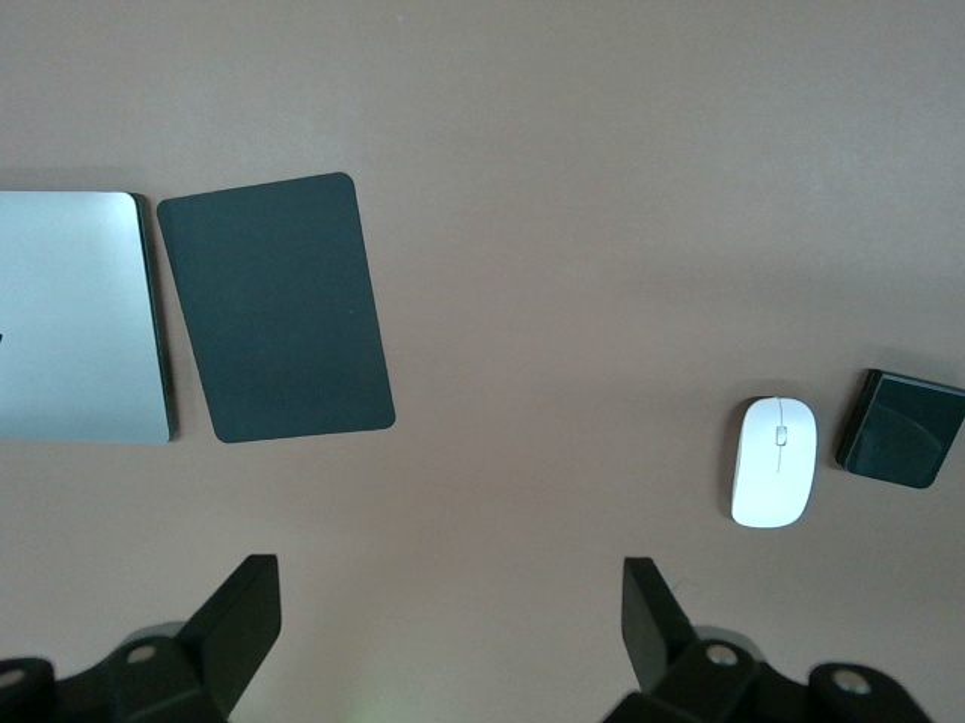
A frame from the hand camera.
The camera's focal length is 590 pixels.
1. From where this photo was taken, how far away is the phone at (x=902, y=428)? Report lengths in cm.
Approx. 44.9 cm.
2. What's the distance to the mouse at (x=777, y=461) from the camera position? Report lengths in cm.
Approx. 44.9 cm.
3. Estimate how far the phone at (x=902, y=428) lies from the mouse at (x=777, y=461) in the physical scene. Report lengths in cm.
Approx. 10.1 cm.
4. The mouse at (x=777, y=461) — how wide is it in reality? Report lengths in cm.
Approx. 6.0 cm.
